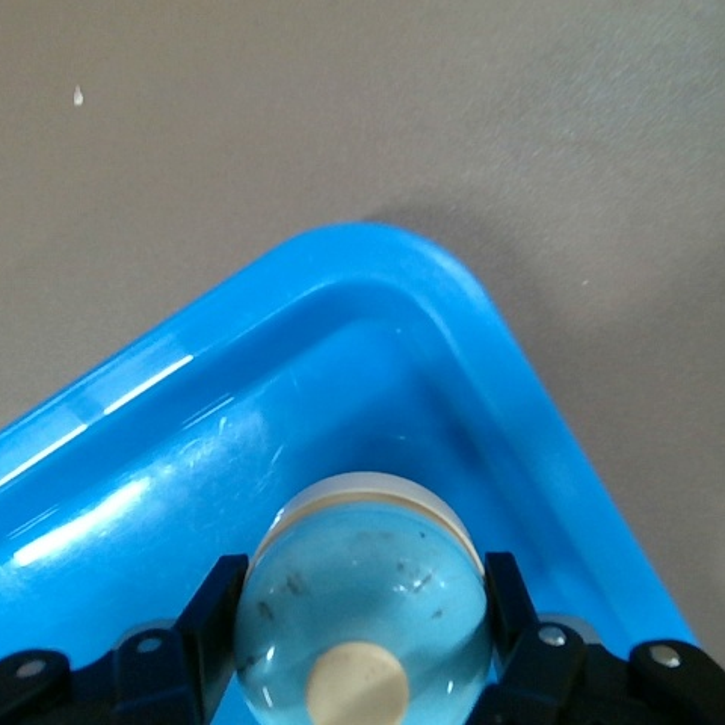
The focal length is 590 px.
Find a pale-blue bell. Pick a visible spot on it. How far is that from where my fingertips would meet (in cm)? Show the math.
Where the fingertips would meet: at (365, 577), depth: about 16.4 cm
Pale-blue bell: at (370, 567), depth: about 11.8 cm
Forward = object depth - fingertip depth = 11.8 - 16.4 = -4.6 cm
Right of the fingertips: about 0.4 cm
Down from the fingertips: about -1.9 cm
Straight-line distance = sqrt(forward^2 + right^2 + down^2) = sqrt((-4.6)^2 + 0.4^2 + (-1.9)^2) = 5.0 cm
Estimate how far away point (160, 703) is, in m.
0.088
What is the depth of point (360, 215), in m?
0.168
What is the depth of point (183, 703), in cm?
8.8
